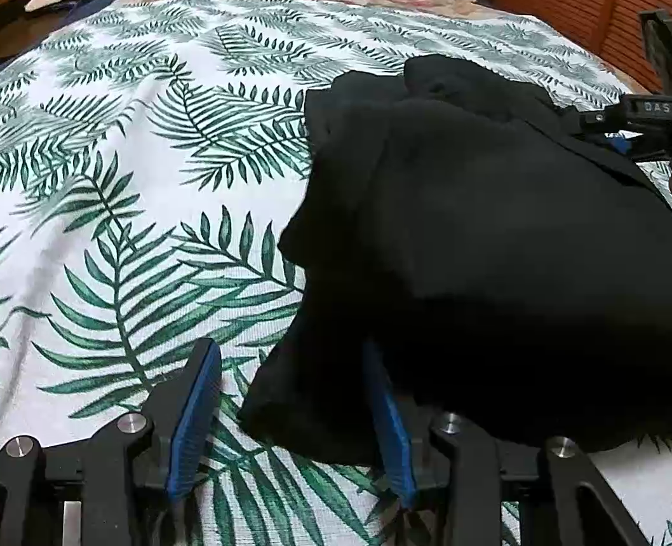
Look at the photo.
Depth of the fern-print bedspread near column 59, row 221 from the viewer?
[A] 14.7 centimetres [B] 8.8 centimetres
[A]
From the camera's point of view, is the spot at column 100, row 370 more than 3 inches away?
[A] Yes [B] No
[A]
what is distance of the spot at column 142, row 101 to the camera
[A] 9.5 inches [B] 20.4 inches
[A]
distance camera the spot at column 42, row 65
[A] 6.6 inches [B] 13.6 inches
[B]
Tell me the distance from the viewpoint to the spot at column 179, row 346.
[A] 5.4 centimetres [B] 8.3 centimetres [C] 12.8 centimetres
[C]
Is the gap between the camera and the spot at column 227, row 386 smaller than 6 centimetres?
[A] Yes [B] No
[B]
